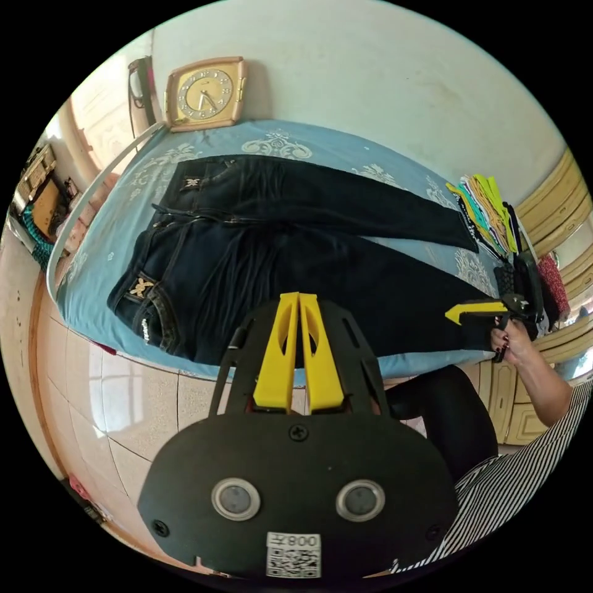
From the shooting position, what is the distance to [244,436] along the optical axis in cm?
4.5

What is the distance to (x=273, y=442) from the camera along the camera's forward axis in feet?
0.144
